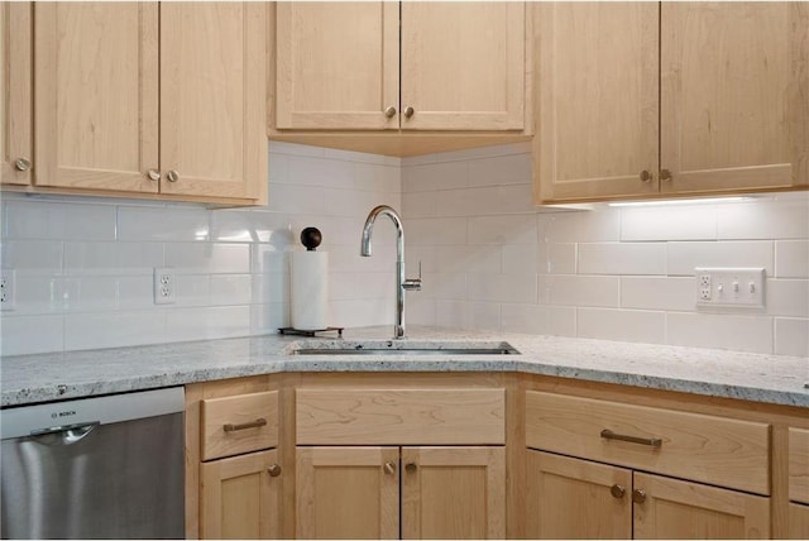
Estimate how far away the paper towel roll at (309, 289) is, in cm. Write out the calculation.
Endpoints: (309, 250), (309, 330)
Physical size: about 27.0 cm
Size in the image = 330 - 250 = 80 px
Focal length: about 800 px
Depth = focal length * physical size / size in the image = 800 * 27.0 / 80 = 270.0 cm
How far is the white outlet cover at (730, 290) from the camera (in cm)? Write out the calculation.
Endpoints: (696, 287), (765, 288)
Physical size: about 19.8 cm
Size in the image = sqrt((765 - 696)^2 + (288 - 287)^2) = 69 px
Depth = focal length * physical size / size in the image = 800 * 19.8 / 69 = 229.6 cm
